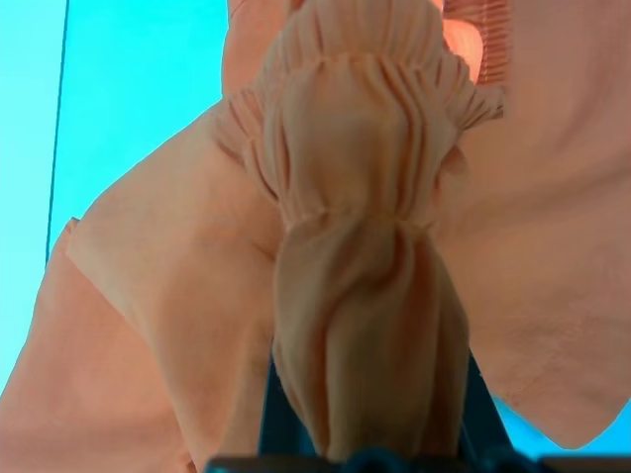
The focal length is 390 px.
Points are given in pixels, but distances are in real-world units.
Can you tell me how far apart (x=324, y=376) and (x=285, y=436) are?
0.013 metres

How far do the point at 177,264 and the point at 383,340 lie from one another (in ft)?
0.202

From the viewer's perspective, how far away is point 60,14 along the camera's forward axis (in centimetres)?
27.4

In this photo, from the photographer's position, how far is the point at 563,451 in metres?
0.143

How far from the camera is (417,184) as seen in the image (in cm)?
6.7

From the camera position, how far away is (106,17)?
9.42 inches

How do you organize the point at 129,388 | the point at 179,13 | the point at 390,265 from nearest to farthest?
1. the point at 390,265
2. the point at 129,388
3. the point at 179,13

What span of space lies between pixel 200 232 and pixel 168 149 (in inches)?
0.98

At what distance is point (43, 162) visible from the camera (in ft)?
0.812

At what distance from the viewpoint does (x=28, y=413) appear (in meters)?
0.127

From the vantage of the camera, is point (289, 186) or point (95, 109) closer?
point (289, 186)

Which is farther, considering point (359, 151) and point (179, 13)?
point (179, 13)

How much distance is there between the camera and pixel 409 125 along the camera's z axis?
0.067m

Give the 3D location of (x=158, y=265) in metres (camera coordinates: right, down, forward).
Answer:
(-0.041, 0.008, 0.103)

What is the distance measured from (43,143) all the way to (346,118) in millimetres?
263

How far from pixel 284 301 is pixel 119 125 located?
215 mm

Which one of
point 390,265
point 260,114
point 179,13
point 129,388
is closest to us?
point 390,265

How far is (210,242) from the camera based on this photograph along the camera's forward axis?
99 millimetres

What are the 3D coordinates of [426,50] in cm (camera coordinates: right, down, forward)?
(2.0, -3.4, 7.2)

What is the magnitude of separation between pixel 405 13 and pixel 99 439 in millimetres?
150

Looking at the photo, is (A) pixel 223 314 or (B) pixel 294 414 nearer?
(B) pixel 294 414

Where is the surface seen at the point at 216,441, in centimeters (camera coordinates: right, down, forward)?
(-2.4, 4.9, 9.3)

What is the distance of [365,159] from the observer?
0.066 meters
